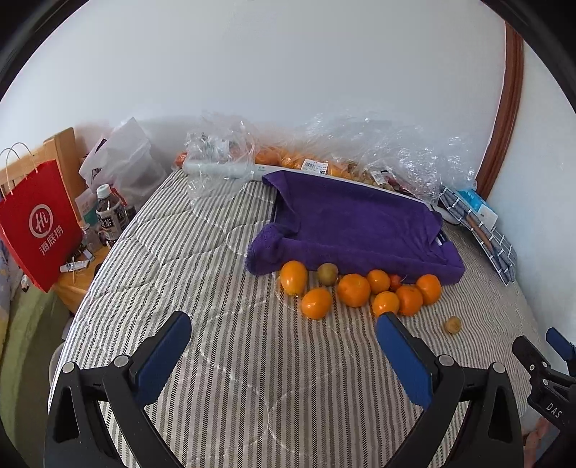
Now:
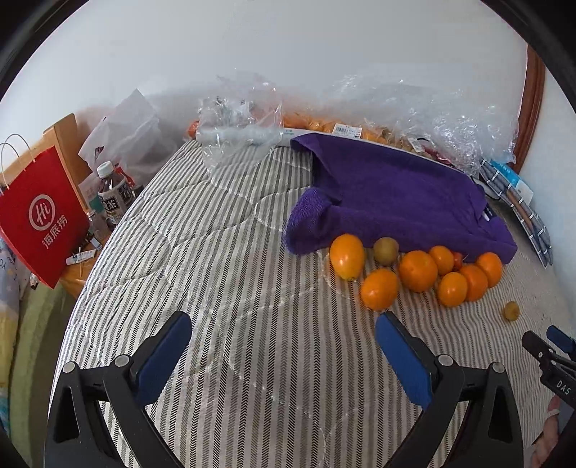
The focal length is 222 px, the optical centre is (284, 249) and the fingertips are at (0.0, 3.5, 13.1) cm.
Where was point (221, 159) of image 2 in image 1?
[202, 193]
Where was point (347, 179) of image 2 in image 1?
[306, 213]
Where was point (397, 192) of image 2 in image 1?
[352, 222]
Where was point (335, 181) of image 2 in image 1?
[294, 215]
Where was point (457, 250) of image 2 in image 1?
[396, 273]
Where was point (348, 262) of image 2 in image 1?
[292, 282]
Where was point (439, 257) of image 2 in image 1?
[375, 279]
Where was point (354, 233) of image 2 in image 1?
[299, 260]
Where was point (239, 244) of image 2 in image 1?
[213, 266]
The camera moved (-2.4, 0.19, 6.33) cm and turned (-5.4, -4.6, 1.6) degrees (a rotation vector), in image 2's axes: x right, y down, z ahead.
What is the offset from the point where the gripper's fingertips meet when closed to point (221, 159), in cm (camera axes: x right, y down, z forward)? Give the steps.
Same point in image 1: (202, 193)
Lens distortion: too large to triangulate
Estimated depth: about 27.3 cm
Right of the camera: about -8.6 cm
Down from the camera: about -12.2 cm
From the fingertips = (right, down, depth) - fingertips = (-8.6, -12.2, 27.3) - (0.0, 3.5, 13.1) = (-8.6, -15.7, 14.2) cm
If I closed now, would that point be between the fingertips? no
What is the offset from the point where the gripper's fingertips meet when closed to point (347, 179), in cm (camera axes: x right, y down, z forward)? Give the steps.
Same point in image 1: (306, 213)
Lens distortion: too large to triangulate
Estimated depth: about 29.2 cm
Right of the camera: about 8.8 cm
Down from the camera: about -9.9 cm
From the fingertips = (right, down, depth) - fingertips = (8.8, -9.9, 29.2) - (0.0, 3.5, 13.1) = (8.8, -13.4, 16.1) cm
If I closed now, would that point be between the fingertips? no
